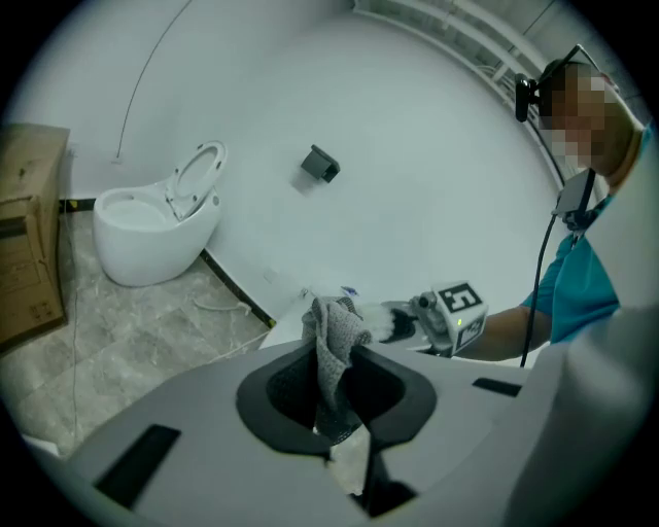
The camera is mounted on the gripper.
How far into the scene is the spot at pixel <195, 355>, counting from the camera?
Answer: It's 56.4 cm away.
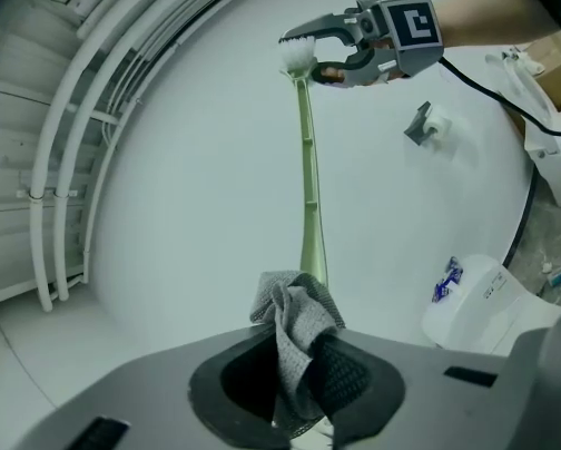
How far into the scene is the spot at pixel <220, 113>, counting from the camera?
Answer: It's 75.5 cm away.
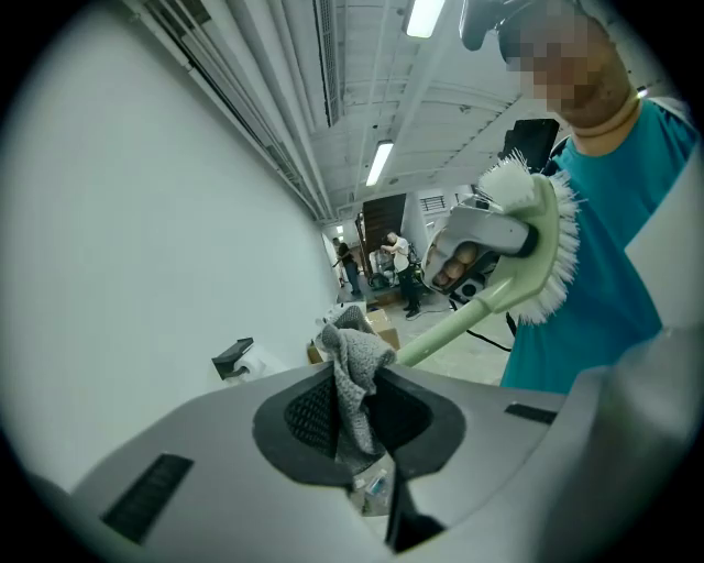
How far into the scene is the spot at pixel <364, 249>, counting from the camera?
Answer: It's 451.0 cm away.
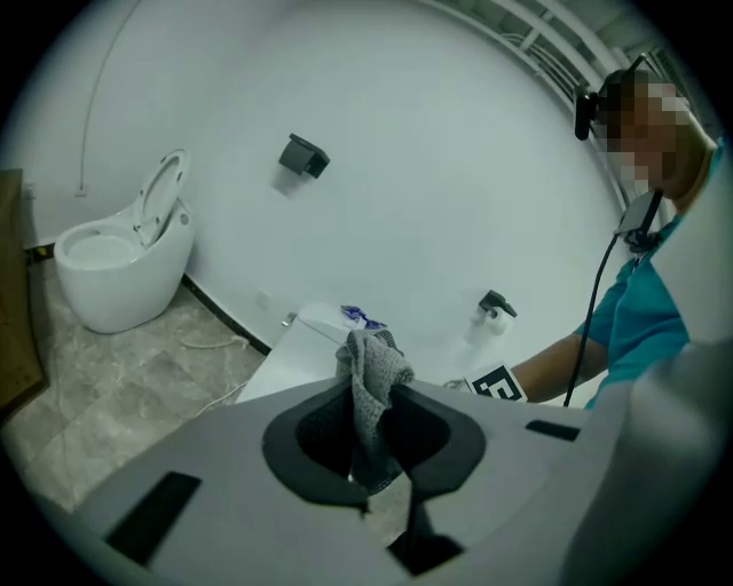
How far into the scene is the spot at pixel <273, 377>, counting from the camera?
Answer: It's 50.6 cm away.
